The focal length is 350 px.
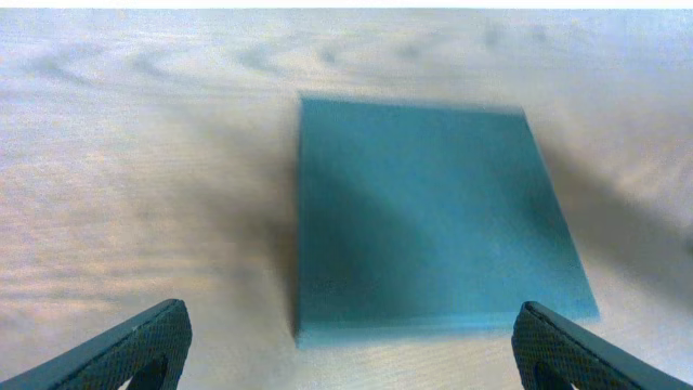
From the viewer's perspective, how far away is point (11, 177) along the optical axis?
28.9cm

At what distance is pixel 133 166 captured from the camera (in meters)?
0.313

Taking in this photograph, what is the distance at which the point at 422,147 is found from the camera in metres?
0.276

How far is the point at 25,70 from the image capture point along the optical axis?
1.107 feet

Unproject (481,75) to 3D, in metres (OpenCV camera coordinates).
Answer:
(0.174, -0.159, 0.462)

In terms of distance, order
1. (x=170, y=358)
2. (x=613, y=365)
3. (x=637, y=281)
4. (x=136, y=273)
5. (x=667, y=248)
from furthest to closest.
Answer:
(x=667, y=248)
(x=637, y=281)
(x=136, y=273)
(x=170, y=358)
(x=613, y=365)

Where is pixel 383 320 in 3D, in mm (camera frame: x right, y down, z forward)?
(20, 74, 210)

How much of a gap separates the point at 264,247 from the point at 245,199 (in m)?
0.049

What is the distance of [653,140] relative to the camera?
0.467 meters

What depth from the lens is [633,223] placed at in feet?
1.293

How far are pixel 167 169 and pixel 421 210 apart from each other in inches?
9.04

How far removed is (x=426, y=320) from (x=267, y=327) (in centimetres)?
12.8

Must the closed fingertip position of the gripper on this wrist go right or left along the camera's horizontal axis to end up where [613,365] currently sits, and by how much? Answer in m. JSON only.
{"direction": "right", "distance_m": 0.048}

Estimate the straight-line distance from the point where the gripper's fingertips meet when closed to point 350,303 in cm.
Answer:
11.9

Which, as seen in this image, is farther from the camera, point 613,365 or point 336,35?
point 336,35

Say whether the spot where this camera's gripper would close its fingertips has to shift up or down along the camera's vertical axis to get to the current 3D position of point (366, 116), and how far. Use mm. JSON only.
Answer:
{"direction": "up", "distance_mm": 97}

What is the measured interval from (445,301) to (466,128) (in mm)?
148

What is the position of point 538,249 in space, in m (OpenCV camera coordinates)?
(0.136, 0.039, 0.252)

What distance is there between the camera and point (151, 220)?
11.60 inches

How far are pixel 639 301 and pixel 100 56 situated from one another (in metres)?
0.604

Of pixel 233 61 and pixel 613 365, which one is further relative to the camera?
pixel 233 61

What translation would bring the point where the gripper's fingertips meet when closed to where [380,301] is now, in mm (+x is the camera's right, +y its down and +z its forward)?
(20, 31, 119)

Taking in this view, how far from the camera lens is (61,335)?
24.6 centimetres

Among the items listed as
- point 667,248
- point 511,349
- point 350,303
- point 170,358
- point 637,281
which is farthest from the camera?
point 667,248

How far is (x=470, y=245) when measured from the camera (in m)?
0.244

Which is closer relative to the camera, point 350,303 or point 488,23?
point 350,303

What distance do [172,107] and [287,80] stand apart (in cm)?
12.3
